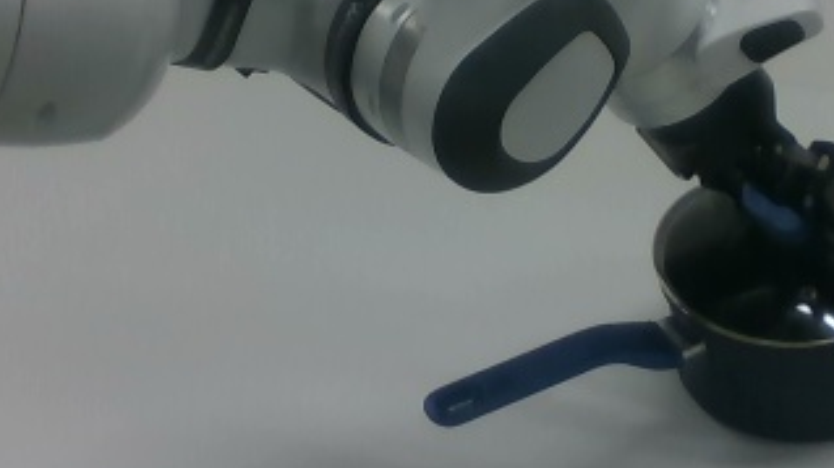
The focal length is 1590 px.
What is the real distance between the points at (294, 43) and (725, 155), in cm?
24.4
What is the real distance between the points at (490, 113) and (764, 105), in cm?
20.4
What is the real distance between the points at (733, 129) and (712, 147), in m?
0.016
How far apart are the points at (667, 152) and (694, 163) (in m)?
0.016
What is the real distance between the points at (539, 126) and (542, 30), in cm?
4.6
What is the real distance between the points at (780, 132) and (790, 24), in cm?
9.3
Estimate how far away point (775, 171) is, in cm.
89.2
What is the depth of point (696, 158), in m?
0.872
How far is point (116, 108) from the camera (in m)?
0.617
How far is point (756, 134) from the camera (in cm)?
86.9
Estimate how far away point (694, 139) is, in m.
0.858
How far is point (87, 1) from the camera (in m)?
0.589
